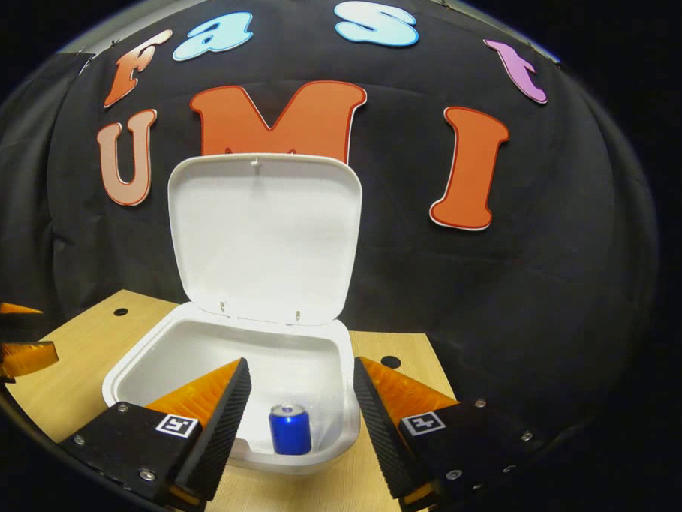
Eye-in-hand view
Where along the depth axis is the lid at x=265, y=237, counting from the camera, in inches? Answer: It's roughly 8.4 in from the lens.
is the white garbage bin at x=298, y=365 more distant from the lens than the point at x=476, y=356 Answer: No.
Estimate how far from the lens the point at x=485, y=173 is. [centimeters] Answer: It's roughly 39.3 cm from the lens.
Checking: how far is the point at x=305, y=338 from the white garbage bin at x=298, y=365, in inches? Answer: Close to 2.4 in.
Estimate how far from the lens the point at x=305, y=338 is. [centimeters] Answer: Roughly 23.7 cm.
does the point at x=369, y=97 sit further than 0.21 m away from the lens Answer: Yes.
